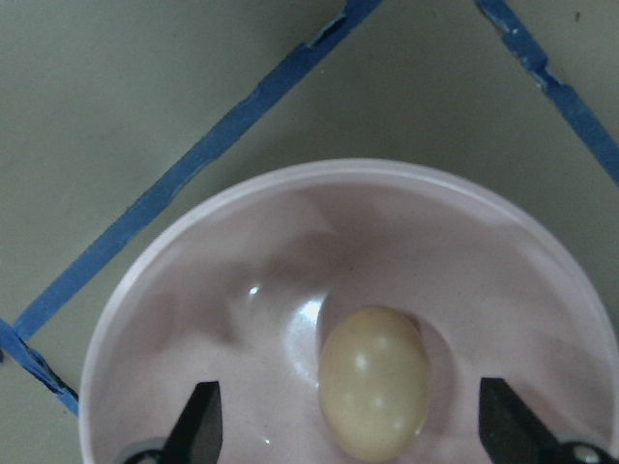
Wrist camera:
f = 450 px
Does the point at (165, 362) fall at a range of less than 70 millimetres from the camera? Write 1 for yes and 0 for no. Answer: 0
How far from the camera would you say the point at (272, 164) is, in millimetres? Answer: 181 millimetres
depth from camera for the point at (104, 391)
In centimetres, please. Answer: 12.4 centimetres
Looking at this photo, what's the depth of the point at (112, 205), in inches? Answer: 7.2 inches
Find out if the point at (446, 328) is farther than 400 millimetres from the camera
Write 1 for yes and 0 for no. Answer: 0
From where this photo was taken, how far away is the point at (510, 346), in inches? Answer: 6.1 inches
